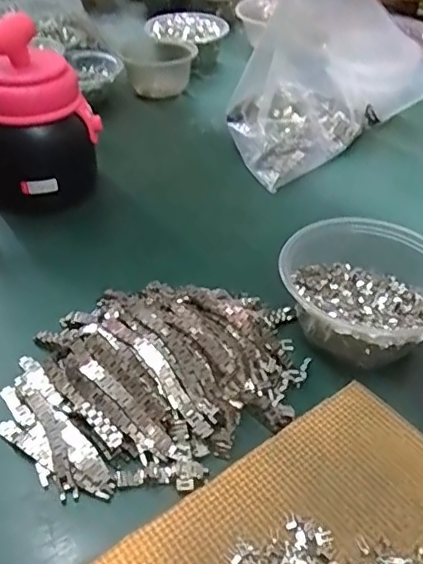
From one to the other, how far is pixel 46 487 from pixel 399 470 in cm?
22.3

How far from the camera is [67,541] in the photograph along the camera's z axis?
332 millimetres

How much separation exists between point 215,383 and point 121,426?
0.224 ft

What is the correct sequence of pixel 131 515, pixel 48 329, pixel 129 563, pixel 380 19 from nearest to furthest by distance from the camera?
pixel 129 563
pixel 131 515
pixel 48 329
pixel 380 19

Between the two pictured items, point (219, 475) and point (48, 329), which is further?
point (48, 329)

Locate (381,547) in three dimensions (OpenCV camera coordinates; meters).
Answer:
(0.096, 0.150, 0.322)

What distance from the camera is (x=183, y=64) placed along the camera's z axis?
2.635ft

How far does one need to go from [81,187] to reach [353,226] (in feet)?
0.96

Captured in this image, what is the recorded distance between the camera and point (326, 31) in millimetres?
613

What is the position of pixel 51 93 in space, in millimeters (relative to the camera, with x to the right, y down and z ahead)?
(-152, -180, 531)

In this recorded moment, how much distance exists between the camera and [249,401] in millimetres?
393

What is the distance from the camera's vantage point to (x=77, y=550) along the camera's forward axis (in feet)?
1.08

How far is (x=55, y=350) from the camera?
43.5cm

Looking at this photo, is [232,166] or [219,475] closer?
[219,475]

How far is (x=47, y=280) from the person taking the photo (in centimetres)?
49.6

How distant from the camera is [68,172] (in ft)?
1.87

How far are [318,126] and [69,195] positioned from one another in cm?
30.0

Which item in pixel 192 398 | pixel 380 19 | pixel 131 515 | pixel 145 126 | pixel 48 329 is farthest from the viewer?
pixel 145 126

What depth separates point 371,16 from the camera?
60.8 cm

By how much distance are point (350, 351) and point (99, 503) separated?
20.1 cm

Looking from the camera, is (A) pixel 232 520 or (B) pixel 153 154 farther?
(B) pixel 153 154

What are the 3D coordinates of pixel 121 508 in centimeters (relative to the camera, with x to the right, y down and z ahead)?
(-5.5, 13.9, 34.8)

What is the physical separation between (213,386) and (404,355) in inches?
6.22
